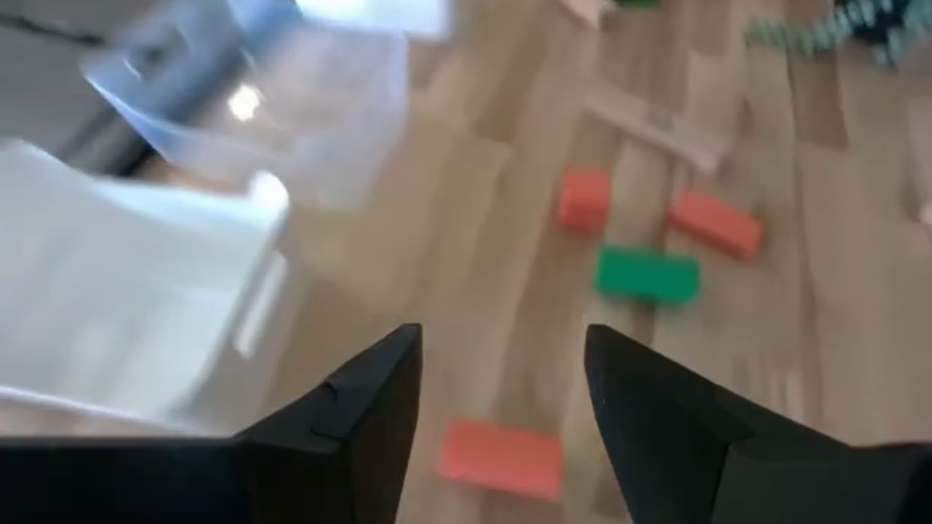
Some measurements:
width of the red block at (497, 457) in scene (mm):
29
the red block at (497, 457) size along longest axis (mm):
60
